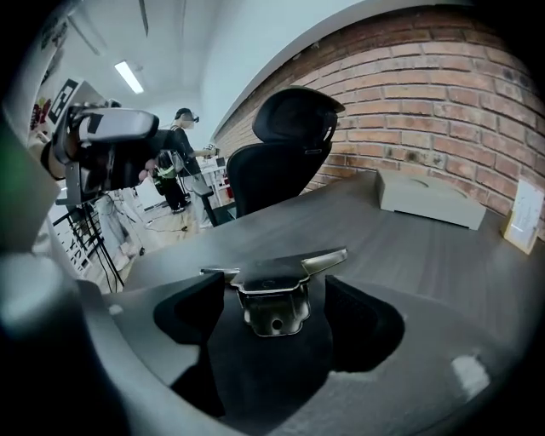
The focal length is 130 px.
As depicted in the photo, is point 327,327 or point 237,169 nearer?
point 327,327

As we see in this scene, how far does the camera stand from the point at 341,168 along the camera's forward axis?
0.591 meters

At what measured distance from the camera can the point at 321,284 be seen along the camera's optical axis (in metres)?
0.111

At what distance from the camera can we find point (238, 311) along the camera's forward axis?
9.8cm

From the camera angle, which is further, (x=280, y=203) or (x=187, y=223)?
(x=187, y=223)

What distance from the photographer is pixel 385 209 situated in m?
0.200

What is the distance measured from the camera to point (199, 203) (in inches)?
60.68

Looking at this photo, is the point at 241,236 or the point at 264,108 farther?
the point at 264,108

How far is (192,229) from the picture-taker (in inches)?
68.25

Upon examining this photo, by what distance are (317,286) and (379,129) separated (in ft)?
1.996

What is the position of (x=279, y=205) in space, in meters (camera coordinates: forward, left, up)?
(0.282, -0.014, 0.021)

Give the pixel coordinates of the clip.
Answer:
(277, 293)

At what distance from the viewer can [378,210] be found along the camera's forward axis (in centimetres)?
20.3

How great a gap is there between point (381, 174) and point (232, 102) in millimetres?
1562

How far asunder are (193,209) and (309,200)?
2.758 metres

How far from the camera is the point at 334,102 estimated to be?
26.1 cm

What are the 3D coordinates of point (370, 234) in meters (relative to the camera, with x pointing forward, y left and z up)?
(0.156, -0.139, -0.028)

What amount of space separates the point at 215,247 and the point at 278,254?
9.7 cm
